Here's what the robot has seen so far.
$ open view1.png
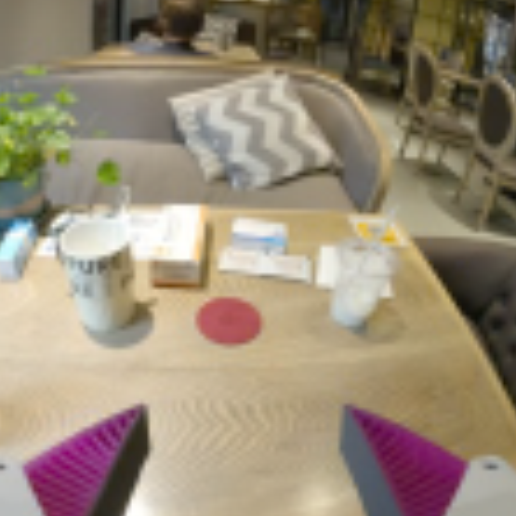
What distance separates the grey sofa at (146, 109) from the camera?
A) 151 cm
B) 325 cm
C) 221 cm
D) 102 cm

A

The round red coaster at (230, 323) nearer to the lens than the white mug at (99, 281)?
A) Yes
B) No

B

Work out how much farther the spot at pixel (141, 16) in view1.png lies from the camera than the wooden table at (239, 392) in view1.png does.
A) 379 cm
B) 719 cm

A

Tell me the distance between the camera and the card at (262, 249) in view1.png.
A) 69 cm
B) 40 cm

A

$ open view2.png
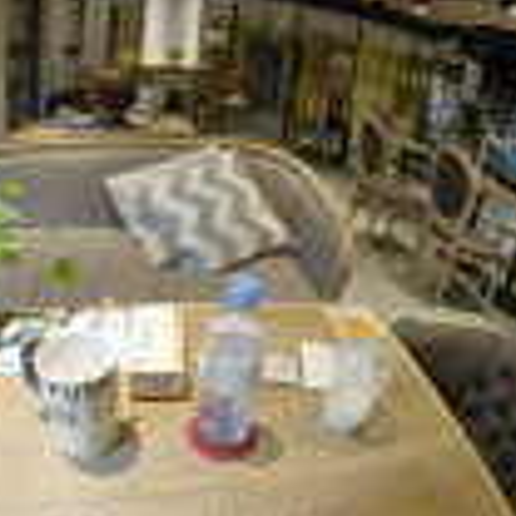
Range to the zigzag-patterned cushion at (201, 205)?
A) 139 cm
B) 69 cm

A

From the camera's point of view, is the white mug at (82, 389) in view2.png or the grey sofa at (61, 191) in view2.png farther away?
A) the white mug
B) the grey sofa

B

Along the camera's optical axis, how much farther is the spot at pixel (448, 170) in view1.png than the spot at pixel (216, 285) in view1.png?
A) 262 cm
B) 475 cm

A

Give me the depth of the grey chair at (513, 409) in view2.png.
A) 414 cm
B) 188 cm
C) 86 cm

C

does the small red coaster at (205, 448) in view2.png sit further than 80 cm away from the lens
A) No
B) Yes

A

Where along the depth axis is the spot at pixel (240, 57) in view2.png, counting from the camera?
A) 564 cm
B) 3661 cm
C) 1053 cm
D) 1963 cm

A

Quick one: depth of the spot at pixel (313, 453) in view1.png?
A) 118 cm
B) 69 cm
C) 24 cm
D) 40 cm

D

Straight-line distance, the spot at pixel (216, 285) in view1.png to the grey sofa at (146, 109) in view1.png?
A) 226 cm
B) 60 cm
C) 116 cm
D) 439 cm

C

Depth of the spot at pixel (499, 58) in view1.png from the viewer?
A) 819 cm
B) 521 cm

B

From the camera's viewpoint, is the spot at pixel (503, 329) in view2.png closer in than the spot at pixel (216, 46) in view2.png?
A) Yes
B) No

A

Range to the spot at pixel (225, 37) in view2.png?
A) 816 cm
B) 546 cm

B

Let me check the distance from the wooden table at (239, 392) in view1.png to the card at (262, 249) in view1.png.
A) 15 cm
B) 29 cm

B

